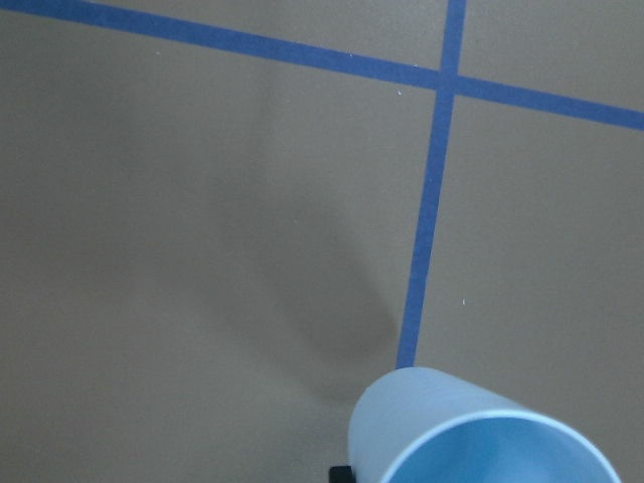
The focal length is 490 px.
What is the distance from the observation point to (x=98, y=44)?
217 millimetres

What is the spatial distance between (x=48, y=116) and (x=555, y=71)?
0.248 meters

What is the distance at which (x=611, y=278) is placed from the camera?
27.8 cm

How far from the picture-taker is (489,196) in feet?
0.851

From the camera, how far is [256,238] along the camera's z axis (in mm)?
238

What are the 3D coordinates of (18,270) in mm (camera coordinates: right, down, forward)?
(-155, 13, 219)

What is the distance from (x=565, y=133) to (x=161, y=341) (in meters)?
0.233

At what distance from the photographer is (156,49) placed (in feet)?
0.729

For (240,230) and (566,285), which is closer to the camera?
(240,230)

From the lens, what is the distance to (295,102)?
236 mm

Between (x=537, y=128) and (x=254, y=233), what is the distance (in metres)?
0.158

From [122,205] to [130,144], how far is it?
28mm

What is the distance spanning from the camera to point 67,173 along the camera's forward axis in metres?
0.219

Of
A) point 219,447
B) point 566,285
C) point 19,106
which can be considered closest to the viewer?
point 19,106

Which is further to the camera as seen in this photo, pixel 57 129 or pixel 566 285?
pixel 566 285

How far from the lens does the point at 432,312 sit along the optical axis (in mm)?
259

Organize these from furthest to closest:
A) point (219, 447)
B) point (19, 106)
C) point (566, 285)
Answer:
1. point (566, 285)
2. point (219, 447)
3. point (19, 106)

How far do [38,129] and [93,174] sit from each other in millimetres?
29

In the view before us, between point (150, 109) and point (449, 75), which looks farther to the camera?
point (449, 75)

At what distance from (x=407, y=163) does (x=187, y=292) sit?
12.4 cm

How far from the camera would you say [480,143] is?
25.6 centimetres

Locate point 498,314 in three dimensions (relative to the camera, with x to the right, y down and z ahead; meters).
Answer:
(0.072, 0.039, 0.266)

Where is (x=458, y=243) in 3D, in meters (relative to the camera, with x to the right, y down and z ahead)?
(0.049, 0.001, 0.258)
